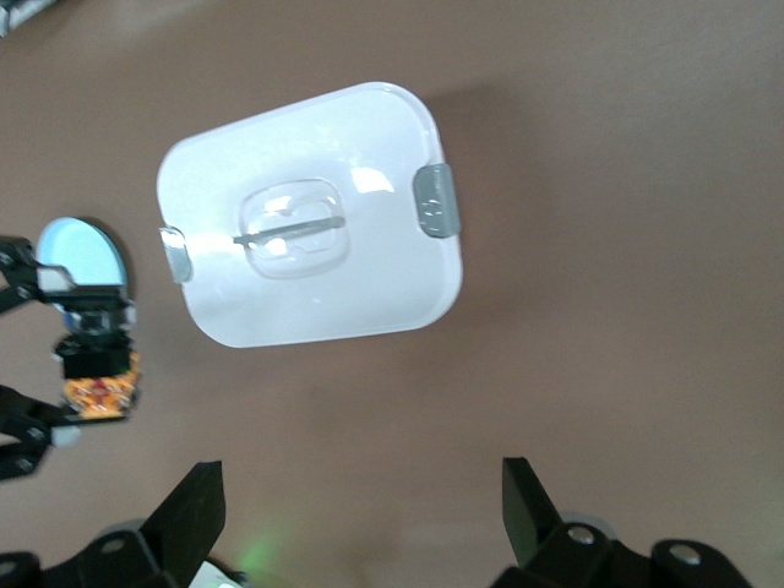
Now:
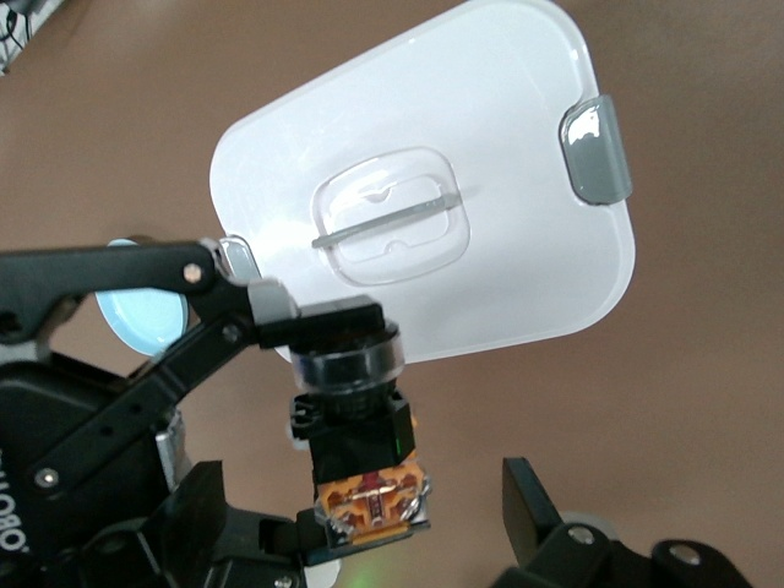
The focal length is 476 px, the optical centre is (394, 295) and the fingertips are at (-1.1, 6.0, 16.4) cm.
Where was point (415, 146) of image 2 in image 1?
[316, 179]
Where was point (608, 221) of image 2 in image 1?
[440, 249]
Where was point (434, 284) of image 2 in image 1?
[321, 282]
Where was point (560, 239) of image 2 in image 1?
[409, 259]
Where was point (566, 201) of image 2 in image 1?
[414, 232]
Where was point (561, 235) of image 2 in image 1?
[410, 256]
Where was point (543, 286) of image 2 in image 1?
[395, 291]
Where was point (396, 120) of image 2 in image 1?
[304, 158]
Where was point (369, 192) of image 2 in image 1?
[280, 208]
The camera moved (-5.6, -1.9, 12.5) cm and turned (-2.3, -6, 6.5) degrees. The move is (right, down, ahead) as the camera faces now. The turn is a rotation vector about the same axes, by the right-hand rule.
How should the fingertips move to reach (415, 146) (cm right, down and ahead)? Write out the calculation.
Match in image 1: (316, 179)
Lens distortion: small
With the camera's turn undone = (316, 179) rotated by (2.3, 6, -6.5) degrees = (352, 167)
Disparity in x = 352 - 415 = -63 px
Pixels from centre = 352 - 394 = -42 px
Depth = (focal length · move right - pixels from centre · move ahead) / disparity = (476 · (-5.6) - (-42) · 12.5) / (-63) = (-2665.6 - (-525)) / (-63) = -2140.6 / (-63) = 34.0 cm
Right of the camera = (x - centre x) · depth / focal length = (415 - 394) · 34.0 / 476 = 1.5 cm
Down from the camera = (y - centre y) · depth / focal length = (146 - 295) · 34.0 / 476 = -10.6 cm
Offset = (right, down, depth) - fingertips = (1.5, -10.6, 34.0) - (-1.1, 6.0, 16.4) = (2.6, -16.6, 17.6) cm
Would the fingertips close on that exact spot? no
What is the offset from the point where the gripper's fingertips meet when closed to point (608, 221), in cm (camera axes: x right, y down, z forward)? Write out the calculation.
Match in image 1: (440, 249)
Lens distortion: small
With the camera's turn undone = (440, 249) rotated by (2.3, 6, -6.5) degrees = (485, 221)
Disparity in x = 485 - 608 = -123 px
Pixels from centre = 485 - 394 = 91 px
Depth = (focal length · move right - pixels from centre · move ahead) / disparity = (476 · (-5.6) - 91 · 12.5) / (-123) = (-2665.6 - 1137.5) / (-123) = -3803.1 / (-123) = 30.9 cm
Right of the camera = (x - centre x) · depth / focal length = (608 - 394) · 30.9 / 476 = 13.9 cm
Down from the camera = (y - centre y) · depth / focal length = (221 - 295) · 30.9 / 476 = -4.8 cm
Offset = (right, down, depth) - fingertips = (13.9, -4.8, 30.9) - (-1.1, 6.0, 16.4) = (15.0, -10.8, 14.5) cm
Would the fingertips close on that exact spot? no
